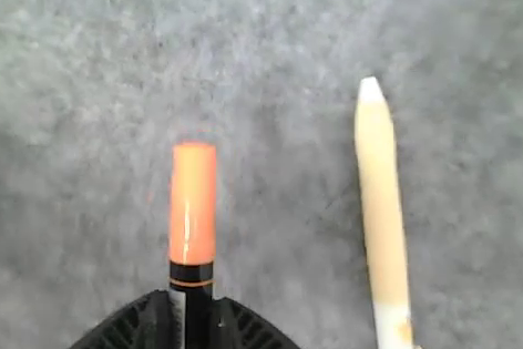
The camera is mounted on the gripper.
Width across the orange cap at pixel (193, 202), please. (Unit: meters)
Best guess: 0.011 meters.
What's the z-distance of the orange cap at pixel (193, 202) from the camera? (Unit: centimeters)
About 11.5 centimeters from the camera.
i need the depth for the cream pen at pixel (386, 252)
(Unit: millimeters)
Around 150 millimeters.
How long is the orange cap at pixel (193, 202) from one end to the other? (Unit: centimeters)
Maybe 2.9 centimeters.
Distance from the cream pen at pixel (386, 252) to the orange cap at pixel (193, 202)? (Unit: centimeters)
Straight line: 6.7 centimeters.
